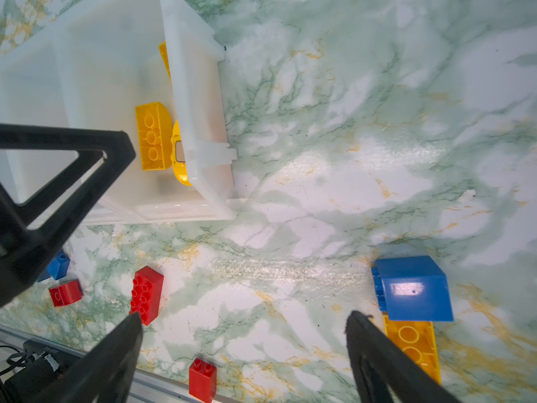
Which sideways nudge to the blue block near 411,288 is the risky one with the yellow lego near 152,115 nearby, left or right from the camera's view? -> left
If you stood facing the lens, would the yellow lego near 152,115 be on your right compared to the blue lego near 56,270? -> no
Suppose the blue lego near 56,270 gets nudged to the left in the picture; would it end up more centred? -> no
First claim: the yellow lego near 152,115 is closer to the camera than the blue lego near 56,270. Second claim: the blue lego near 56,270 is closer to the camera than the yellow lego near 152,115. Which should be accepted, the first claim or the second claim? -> the first claim
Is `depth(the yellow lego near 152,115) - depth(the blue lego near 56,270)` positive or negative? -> negative
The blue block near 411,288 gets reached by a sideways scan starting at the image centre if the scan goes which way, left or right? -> right
